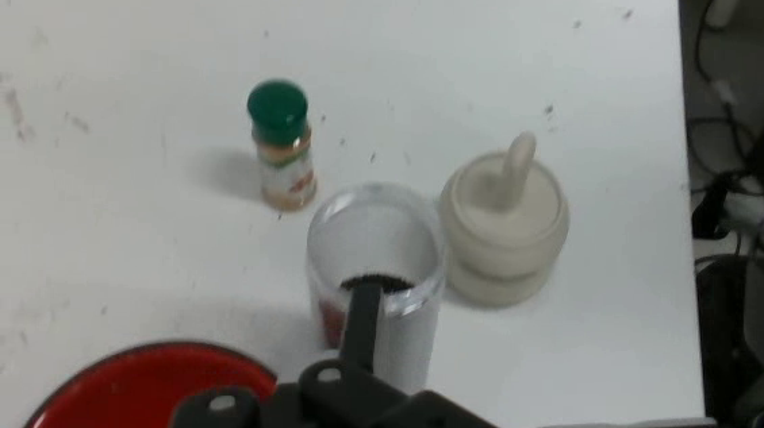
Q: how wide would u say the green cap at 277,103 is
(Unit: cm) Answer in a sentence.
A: A gripper closing on the green cap at 277,103 needs an opening of about 3.3 centimeters.
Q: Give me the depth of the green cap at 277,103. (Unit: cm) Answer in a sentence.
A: The green cap at 277,103 has a depth from the camera of 49.3 centimeters.
